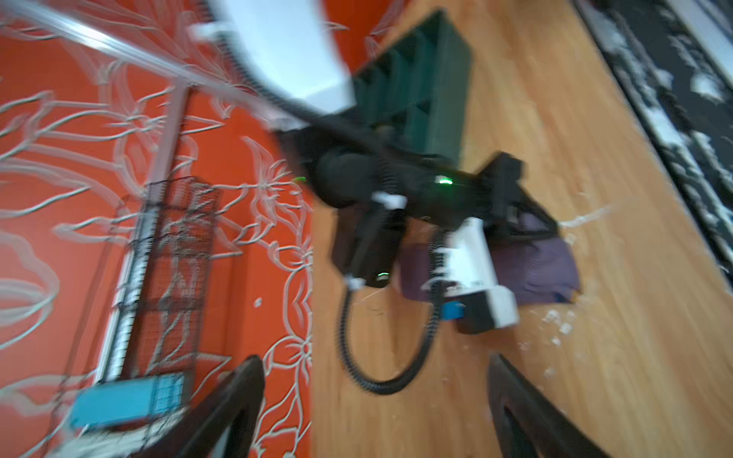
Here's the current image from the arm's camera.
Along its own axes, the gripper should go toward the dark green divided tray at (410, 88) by 0.069 m right and 0.081 m up.
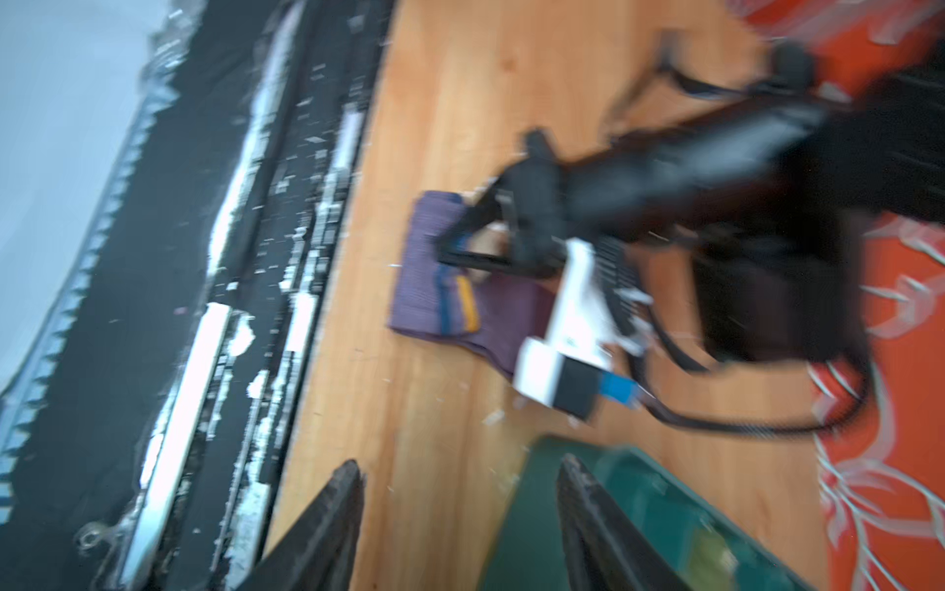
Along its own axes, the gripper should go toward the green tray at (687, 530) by 0.174 m right and 0.182 m down.
